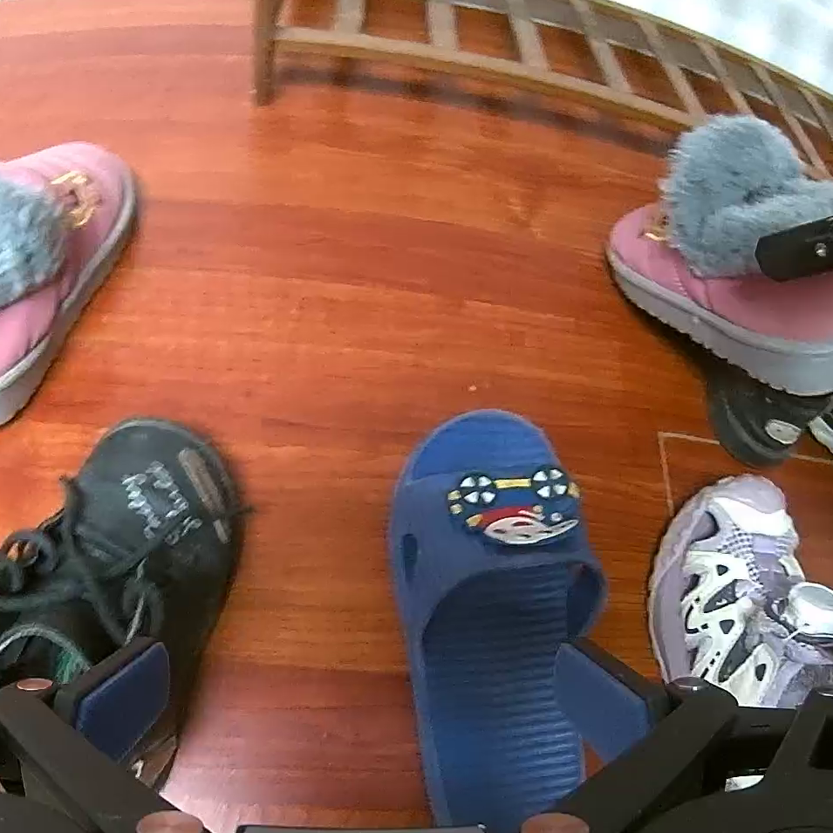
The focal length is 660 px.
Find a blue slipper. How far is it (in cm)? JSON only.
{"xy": [494, 566], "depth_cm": 22.9}
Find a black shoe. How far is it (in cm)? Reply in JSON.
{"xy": [140, 549], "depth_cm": 22.5}
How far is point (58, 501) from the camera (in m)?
0.277
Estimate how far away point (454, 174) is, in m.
0.397
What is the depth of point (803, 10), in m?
0.423
